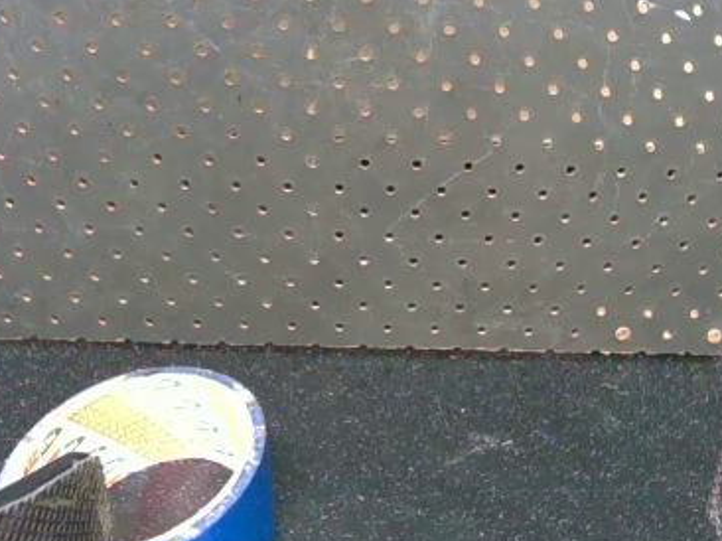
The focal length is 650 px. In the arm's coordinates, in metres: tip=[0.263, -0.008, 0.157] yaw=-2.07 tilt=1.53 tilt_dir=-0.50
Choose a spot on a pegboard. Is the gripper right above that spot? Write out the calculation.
Pegboard: pixel (434, 139)
Spot straight below the gripper: below the image
Error right in the image ~ 0.009 m
Error up in the image ~ 0.230 m
Image right, in the arm's axes = (cos(yaw), sin(yaw)) = (cos(-2.07), sin(-2.07)) = (-0.479, -0.878)
Image up, in the arm's axes = (-sin(yaw), cos(yaw)) = (0.878, -0.479)
Move = error right * image right + error up * image up = 0.009 * (-0.479, -0.878) + 0.230 * (0.878, -0.479) = (0.198, -0.118) m
Goal = tip + move = (0.263, -0.008) + (0.198, -0.118) = (0.461, -0.126) m
Length of the move = sqrt(0.198**2 + (-0.118)**2) = 0.230 m
Lined up (within 0.02 m)? 0.230 >= 0.02, so no
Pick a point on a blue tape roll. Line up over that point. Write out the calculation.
Blue tape roll: pixel (143, 478)
Spot straight below the gripper: below the image
Error right in the image ~ -0.112 m
Error up in the image ~ 0.119 m
Image right, in the arm's axes = (cos(yaw), sin(yaw)) = (cos(-2.07), sin(-2.07)) = (-0.479, -0.878)
Image up, in the arm's axes = (-sin(yaw), cos(yaw)) = (0.878, -0.479)
Move = error right * image right + error up * image up = -0.112 * (-0.479, -0.878) + 0.119 * (0.878, -0.479) = (0.158, 0.041) m
Goal = tip + move = (0.263, -0.008) + (0.158, 0.041) = (0.421, 0.033) m
Length of the move = sqrt(0.158**2 + 0.041**2) = 0.163 m
Already lined up (within 0.02 m)? 0.163 >= 0.02, so no
